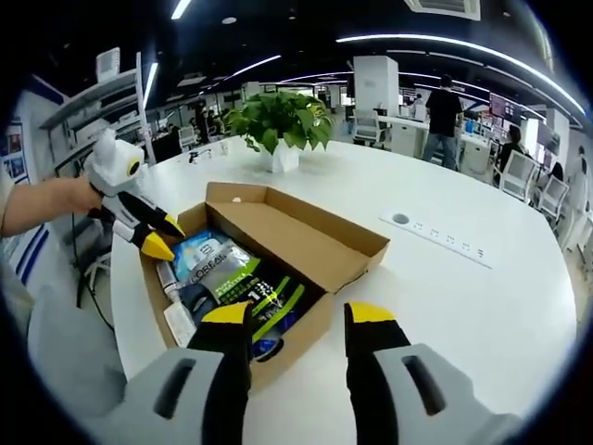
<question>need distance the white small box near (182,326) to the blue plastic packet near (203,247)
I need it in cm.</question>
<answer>17.4</answer>
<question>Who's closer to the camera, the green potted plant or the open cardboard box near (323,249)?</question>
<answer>open cardboard box</answer>
